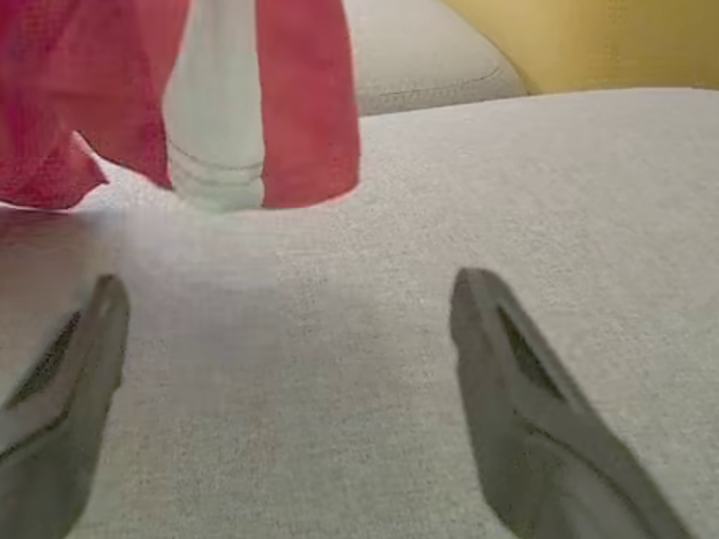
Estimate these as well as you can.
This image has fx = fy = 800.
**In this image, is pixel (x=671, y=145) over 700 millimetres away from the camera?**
no

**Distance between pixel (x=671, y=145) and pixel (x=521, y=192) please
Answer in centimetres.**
10.8 centimetres

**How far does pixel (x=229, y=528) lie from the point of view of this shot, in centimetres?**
23.1 centimetres

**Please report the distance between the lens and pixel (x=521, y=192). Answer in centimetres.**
39.5 centimetres

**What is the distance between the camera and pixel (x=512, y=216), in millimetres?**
371 millimetres

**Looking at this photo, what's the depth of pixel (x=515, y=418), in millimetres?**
83 millimetres

